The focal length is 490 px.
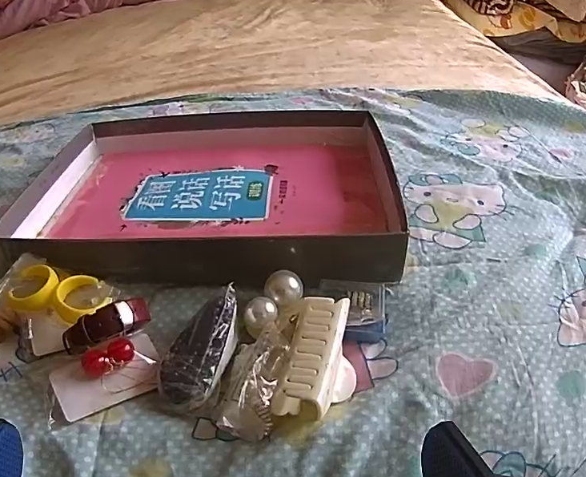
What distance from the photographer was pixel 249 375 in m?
0.258

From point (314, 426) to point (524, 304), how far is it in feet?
0.561

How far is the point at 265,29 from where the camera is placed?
974 millimetres

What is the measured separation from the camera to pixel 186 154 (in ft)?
1.615

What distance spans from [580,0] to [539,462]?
1.744m

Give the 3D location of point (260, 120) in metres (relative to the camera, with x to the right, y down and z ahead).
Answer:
(-0.031, -0.121, 0.494)

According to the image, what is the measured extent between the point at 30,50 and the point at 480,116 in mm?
1090

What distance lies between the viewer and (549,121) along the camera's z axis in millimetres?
563

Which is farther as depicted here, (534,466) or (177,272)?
(177,272)

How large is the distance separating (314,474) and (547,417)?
13.7cm

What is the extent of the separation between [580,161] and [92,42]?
1.023 meters

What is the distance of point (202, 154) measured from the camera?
0.491 m

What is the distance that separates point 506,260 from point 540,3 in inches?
63.16

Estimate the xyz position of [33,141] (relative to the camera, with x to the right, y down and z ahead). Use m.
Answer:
(-0.326, -0.132, 0.560)

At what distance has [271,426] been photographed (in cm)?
24.7

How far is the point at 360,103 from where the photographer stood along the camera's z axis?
1.956ft

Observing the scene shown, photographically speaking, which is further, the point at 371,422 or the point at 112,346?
the point at 112,346

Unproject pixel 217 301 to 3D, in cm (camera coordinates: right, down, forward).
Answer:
(-4.5, 3.8, 29.1)

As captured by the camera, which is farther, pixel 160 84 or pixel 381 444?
pixel 160 84

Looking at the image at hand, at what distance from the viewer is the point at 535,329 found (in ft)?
0.953

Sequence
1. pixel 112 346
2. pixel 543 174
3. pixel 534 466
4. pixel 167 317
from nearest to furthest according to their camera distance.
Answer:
pixel 534 466 → pixel 112 346 → pixel 167 317 → pixel 543 174

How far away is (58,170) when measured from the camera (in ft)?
1.400

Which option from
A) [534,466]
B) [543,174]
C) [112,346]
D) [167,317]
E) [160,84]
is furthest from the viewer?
[160,84]
